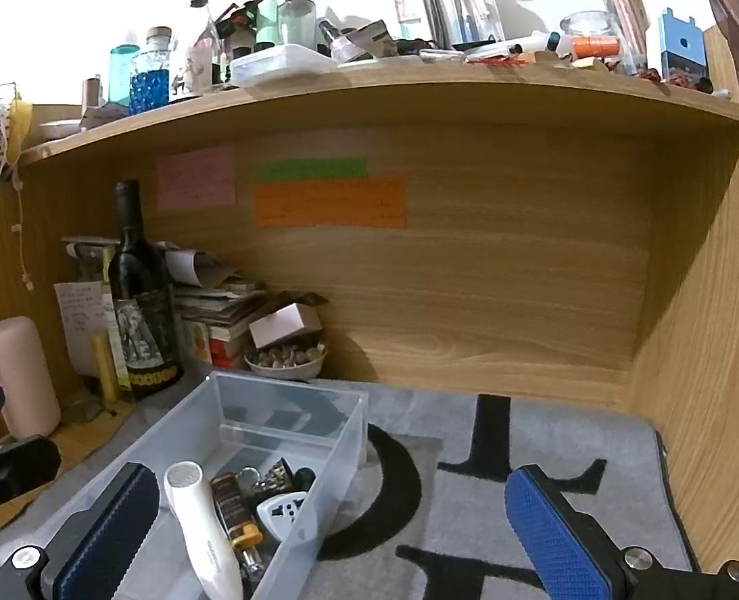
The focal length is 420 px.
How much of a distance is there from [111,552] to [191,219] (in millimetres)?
599

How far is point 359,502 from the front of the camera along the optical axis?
33.2 cm

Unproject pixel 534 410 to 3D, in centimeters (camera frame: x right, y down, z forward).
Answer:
(19.5, 12.3, 44.9)

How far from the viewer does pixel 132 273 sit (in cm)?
42.1

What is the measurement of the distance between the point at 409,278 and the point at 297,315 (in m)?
0.150

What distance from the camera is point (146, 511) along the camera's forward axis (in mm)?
85

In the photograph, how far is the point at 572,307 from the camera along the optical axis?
48.9 centimetres

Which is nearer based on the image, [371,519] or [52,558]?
[52,558]

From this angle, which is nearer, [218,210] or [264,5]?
[264,5]

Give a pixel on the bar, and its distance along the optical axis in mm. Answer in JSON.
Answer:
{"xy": [236, 508], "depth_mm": 276}

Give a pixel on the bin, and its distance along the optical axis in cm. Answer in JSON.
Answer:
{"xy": [301, 555], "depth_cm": 23.2}

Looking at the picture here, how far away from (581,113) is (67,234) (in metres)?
0.662

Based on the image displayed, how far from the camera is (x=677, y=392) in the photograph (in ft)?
1.098

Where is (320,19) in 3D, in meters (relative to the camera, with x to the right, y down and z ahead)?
(-0.046, -0.319, 0.391)

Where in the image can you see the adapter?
(287, 511)

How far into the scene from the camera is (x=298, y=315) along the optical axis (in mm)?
512

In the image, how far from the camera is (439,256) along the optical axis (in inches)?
20.51

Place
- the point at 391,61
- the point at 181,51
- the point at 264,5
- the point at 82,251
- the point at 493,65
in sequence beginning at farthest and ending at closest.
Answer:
the point at 82,251
the point at 264,5
the point at 181,51
the point at 391,61
the point at 493,65

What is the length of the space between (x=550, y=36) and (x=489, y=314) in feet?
1.159

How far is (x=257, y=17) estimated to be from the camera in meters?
0.416
